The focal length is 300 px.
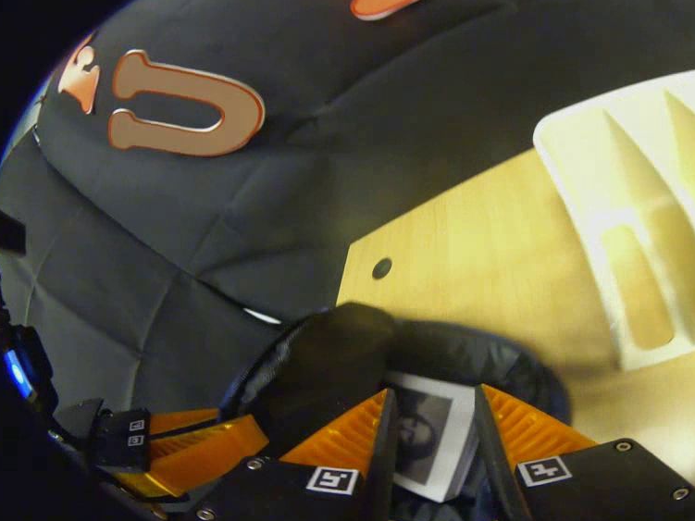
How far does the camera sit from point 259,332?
2.651ft

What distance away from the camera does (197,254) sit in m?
0.701

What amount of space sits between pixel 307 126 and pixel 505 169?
0.365 m

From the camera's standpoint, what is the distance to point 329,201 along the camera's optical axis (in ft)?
1.994

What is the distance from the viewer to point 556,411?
204 millimetres

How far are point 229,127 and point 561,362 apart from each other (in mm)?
584

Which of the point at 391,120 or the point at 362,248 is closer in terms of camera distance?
the point at 391,120

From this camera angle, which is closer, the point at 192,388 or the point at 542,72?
the point at 542,72

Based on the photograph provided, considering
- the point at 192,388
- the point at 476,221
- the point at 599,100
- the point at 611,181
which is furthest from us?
the point at 192,388

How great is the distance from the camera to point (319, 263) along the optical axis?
30.33 inches

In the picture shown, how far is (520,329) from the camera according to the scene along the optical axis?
1.018ft

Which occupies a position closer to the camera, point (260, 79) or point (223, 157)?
point (260, 79)

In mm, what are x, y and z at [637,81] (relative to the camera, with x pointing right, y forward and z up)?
(448, 227, 359)

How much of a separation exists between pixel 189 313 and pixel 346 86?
0.705m

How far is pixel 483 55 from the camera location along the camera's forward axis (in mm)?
290

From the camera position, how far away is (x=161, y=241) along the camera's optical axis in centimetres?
65.4

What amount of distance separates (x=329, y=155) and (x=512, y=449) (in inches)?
20.33

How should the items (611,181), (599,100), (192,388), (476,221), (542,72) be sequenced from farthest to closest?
1. (192,388)
2. (476,221)
3. (542,72)
4. (611,181)
5. (599,100)

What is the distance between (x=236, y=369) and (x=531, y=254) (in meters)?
0.825

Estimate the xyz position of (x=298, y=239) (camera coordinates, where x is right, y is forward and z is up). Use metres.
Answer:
(-0.118, 0.710, 0.057)

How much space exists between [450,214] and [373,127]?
0.234 meters

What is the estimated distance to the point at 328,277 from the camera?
2.625 ft

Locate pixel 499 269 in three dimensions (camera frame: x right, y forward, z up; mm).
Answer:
(213, 386, -15)
